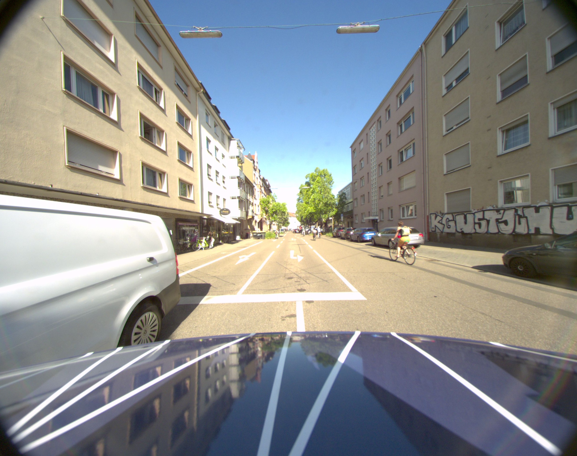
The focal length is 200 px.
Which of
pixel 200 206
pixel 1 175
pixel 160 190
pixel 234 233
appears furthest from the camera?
pixel 234 233

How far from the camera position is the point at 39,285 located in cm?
156

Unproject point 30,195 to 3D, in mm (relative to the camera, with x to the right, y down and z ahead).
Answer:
(-7512, -1009, 5879)

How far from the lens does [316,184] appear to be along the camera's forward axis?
148 ft

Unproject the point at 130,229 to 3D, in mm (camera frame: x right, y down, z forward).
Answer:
(-2059, -15, 2624)

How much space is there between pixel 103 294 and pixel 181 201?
14.9 meters

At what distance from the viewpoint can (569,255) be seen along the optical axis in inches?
185

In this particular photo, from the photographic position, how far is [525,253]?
5.70 metres

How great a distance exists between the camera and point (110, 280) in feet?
7.02

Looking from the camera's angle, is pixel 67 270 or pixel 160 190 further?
pixel 160 190

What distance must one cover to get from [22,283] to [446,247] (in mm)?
17060

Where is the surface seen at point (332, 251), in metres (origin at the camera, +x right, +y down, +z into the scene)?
(2.91, 1.47, 13.76)

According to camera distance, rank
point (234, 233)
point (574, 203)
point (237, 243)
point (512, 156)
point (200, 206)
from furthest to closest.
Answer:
1. point (234, 233)
2. point (237, 243)
3. point (200, 206)
4. point (512, 156)
5. point (574, 203)

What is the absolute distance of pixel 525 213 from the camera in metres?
9.42

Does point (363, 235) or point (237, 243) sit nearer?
point (363, 235)

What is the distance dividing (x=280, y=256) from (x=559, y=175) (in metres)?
12.8

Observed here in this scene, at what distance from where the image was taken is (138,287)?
2.47 meters

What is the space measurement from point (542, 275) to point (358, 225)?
1142 inches

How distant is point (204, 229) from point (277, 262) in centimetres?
1177

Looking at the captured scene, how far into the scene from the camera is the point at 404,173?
19267 mm

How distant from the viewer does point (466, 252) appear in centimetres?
1088

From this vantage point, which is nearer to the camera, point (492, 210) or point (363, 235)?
point (492, 210)

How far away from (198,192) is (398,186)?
63.5ft
